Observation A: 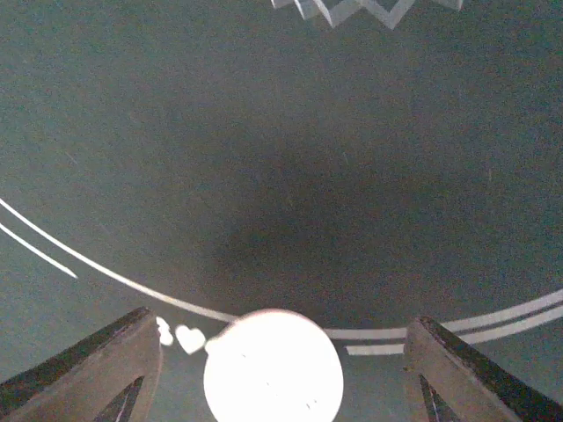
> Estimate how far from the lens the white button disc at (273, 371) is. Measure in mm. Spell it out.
One hundred seventeen millimetres.
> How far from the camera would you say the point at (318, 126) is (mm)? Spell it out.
One hundred twenty millimetres.
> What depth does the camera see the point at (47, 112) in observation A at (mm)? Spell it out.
One hundred sixteen millimetres.
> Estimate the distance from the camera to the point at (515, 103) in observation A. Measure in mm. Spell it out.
One hundred twenty-two millimetres.
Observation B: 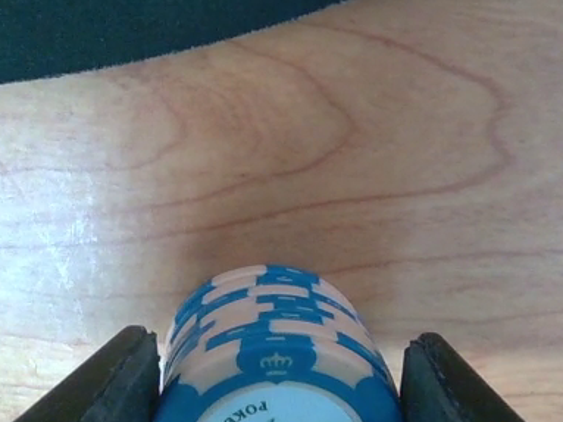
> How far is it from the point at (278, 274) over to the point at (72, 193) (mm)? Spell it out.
Forty millimetres.
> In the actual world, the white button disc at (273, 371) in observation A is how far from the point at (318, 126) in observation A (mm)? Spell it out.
Eighty-six millimetres.
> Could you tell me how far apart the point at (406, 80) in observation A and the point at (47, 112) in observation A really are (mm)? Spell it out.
One hundred twenty-five millimetres.
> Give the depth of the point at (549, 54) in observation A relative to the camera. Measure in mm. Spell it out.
One hundred twenty-three millimetres.
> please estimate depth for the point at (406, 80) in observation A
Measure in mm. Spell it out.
One hundred twenty-one millimetres.
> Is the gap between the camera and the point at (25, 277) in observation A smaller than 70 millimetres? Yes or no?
No.
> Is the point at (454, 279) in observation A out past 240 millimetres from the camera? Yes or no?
No.
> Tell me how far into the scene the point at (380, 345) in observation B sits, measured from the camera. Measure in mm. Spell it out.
One hundred sixteen millimetres.
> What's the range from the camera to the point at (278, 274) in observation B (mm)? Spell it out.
One hundred six millimetres.
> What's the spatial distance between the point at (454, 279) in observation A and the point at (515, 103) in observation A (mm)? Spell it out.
Sixty-seven millimetres.
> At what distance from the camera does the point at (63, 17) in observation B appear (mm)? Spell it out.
Ninety millimetres.
